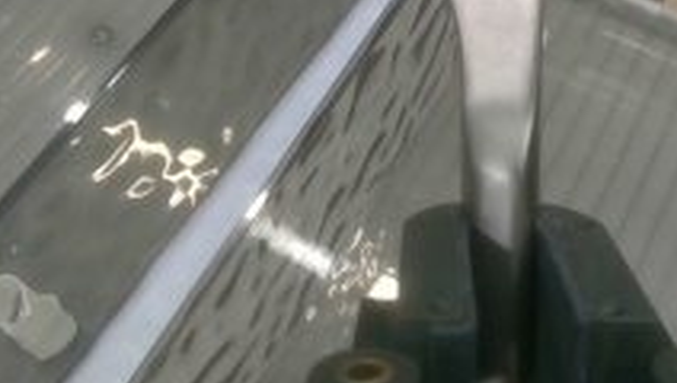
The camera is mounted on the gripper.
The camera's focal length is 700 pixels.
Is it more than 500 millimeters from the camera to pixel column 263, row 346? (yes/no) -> no
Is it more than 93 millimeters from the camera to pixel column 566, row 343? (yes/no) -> no
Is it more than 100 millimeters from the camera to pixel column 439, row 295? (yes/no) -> no
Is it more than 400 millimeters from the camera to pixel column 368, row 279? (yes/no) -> no
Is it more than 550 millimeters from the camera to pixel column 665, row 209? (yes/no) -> no
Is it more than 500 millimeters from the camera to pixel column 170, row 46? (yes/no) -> no
